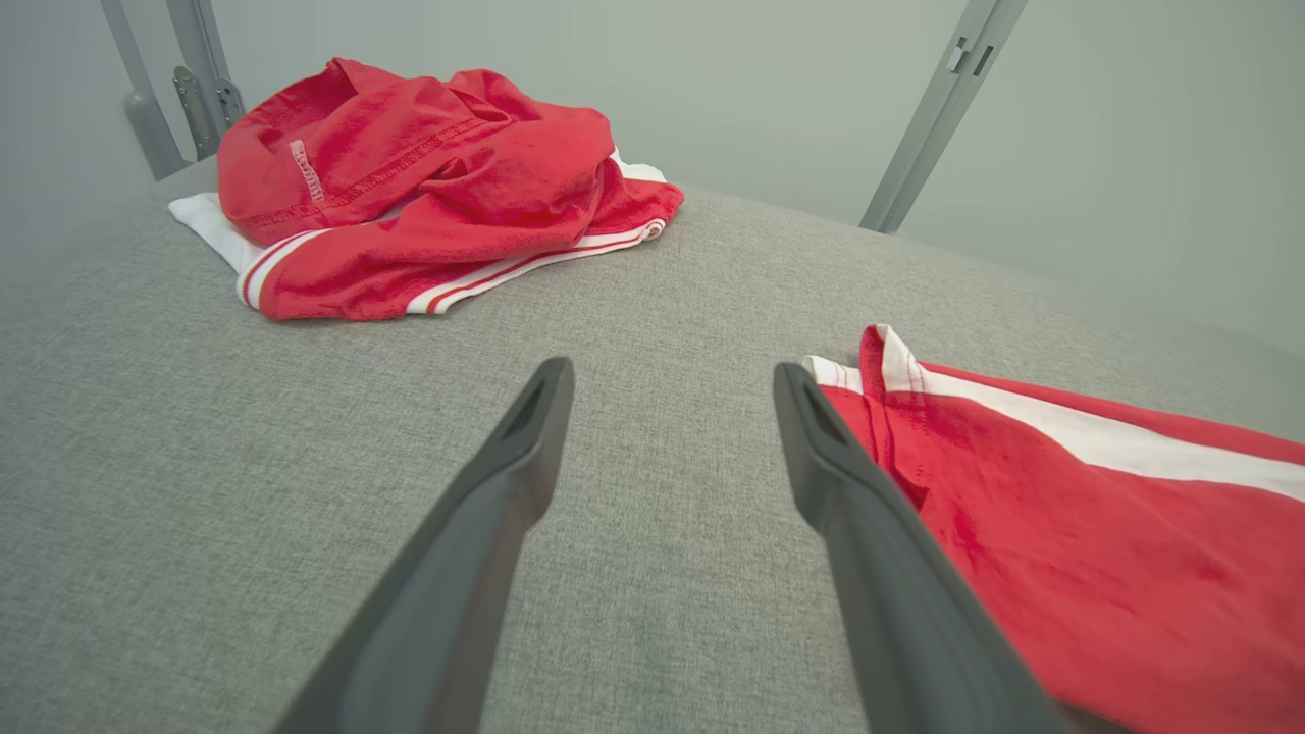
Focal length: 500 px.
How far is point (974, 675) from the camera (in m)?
0.05
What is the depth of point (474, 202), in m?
0.25
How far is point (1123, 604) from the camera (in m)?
0.16
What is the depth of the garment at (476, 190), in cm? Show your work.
Real size ≈ 25.9 cm
Edges: (218, 188), (680, 193)
Size in the image = √((680 − 218)² + (193 − 188)²) = 462 px
Distance = focal length × real size ÷ size in the image = 500 × 25.9 ÷ 462 = 28.0 cm
